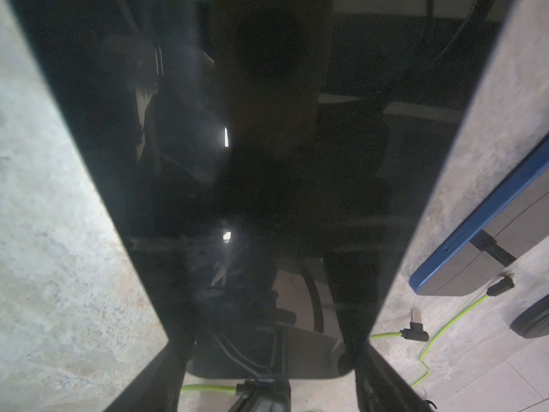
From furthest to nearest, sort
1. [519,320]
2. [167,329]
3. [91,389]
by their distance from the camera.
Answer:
[519,320]
[91,389]
[167,329]

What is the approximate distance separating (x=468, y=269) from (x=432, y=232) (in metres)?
0.050

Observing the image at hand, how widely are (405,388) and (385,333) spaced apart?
0.140m

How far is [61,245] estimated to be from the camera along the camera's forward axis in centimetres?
6.9

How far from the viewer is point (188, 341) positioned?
0.083 metres

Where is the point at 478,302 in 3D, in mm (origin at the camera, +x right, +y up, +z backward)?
(176, -78, -199)

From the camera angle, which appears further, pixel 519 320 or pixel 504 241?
pixel 519 320

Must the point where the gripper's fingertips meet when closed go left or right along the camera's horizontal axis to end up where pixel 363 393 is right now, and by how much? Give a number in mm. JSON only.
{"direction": "right", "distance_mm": 33}

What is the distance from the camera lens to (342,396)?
0.266 meters

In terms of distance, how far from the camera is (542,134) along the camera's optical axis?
0.102 meters

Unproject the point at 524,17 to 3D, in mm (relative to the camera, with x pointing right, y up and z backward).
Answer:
(73, 51, -70)

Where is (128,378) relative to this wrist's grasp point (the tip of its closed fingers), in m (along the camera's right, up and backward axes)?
(-0.078, -0.035, -0.028)

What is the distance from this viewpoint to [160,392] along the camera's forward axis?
2.73 inches

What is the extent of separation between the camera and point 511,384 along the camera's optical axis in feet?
1.591

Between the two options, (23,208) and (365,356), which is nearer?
(23,208)

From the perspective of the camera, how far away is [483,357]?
1.258ft

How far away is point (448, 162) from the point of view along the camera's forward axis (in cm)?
9.5

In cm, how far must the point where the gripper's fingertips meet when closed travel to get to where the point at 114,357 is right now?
7.8

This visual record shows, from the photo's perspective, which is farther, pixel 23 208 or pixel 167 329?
pixel 167 329

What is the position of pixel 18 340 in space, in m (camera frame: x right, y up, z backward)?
(-0.100, -0.049, -0.085)

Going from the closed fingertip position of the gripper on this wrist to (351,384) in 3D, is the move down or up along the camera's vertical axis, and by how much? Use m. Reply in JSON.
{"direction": "down", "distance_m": 0.130}

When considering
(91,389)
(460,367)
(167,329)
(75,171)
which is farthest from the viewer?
(460,367)

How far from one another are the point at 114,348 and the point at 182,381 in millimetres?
42

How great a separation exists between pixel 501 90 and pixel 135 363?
0.192 meters

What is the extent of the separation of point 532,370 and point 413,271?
0.596 meters

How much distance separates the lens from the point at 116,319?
0.093 m

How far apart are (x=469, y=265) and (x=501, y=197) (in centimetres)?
4.9
